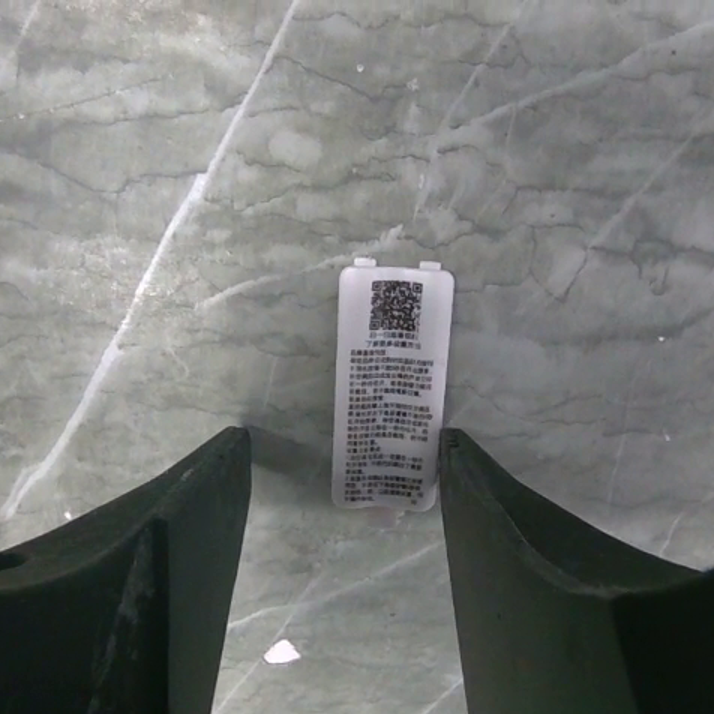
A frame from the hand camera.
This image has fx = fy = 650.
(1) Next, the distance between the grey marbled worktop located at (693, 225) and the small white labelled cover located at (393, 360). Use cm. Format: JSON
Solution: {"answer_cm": 6.9}
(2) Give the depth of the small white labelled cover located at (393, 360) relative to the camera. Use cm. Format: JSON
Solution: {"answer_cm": 14.5}
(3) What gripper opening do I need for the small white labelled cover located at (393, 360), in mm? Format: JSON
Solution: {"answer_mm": 25}
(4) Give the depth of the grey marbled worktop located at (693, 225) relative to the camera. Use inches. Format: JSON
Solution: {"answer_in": 5.3}
